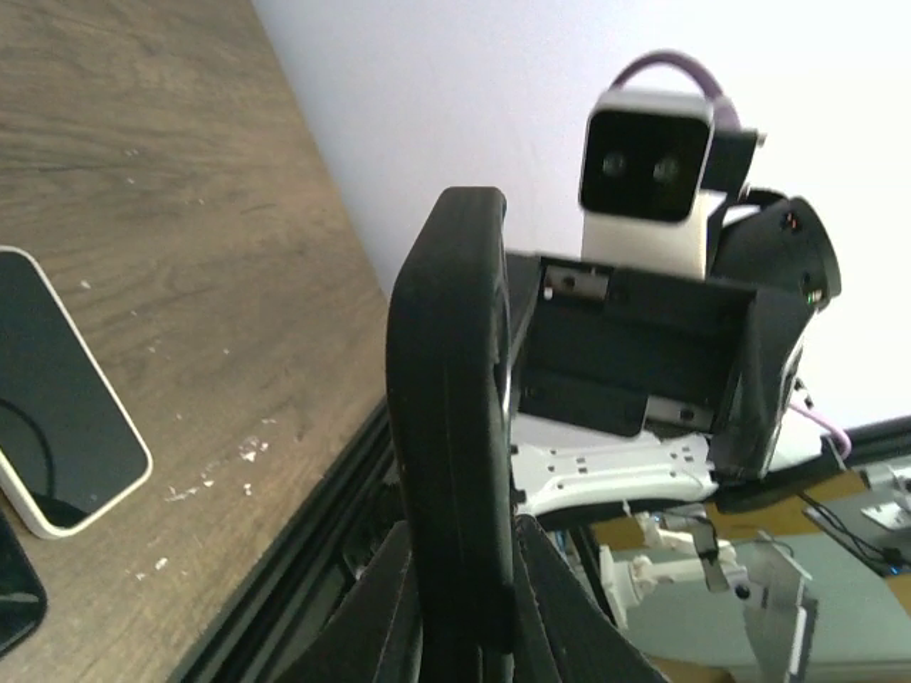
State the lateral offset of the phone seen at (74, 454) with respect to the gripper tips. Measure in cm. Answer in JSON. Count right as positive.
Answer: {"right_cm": -21.1}
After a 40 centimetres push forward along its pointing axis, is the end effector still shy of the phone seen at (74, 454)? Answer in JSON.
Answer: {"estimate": false}
